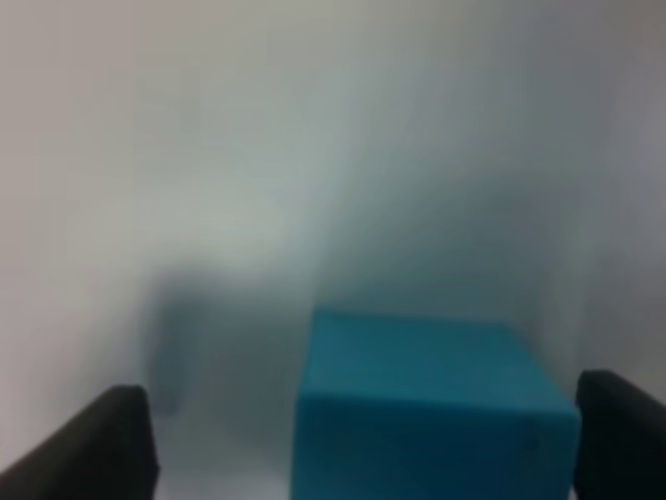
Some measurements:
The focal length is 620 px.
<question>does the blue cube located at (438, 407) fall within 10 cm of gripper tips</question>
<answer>Yes</answer>
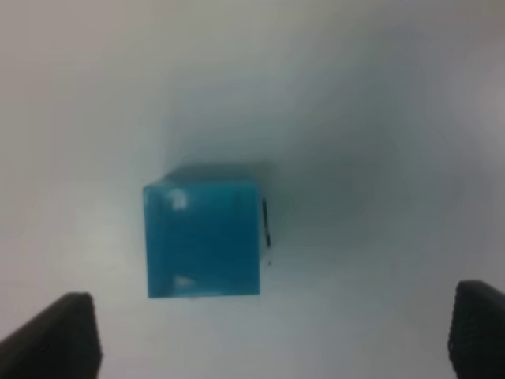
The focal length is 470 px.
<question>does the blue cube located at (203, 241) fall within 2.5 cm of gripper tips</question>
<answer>No</answer>
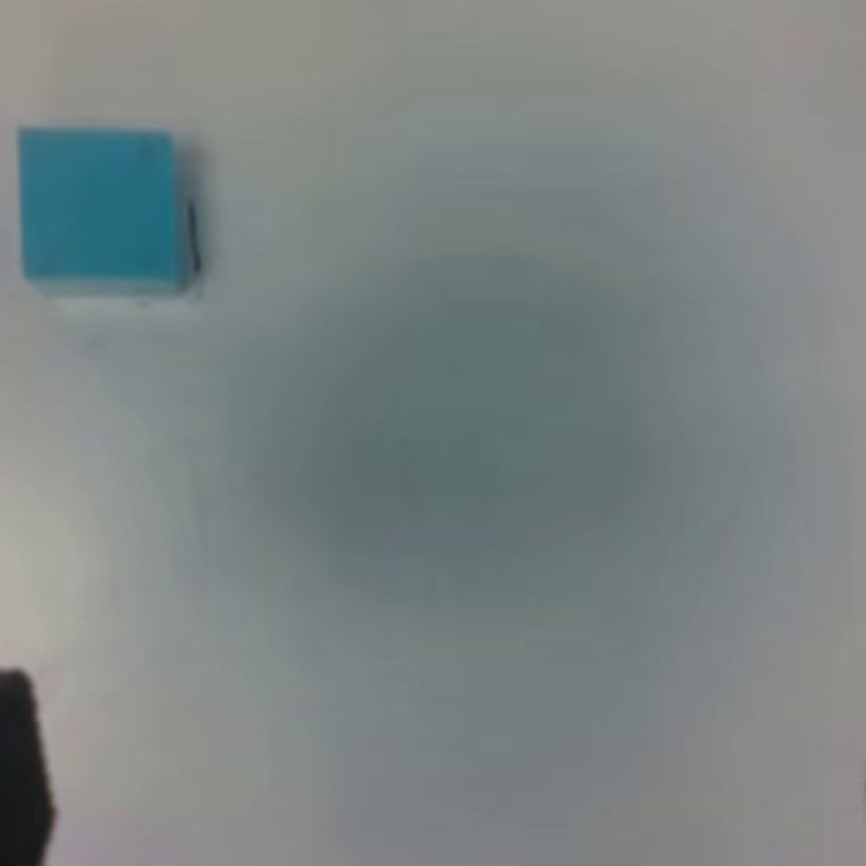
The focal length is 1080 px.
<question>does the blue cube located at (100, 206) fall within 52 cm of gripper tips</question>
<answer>Yes</answer>
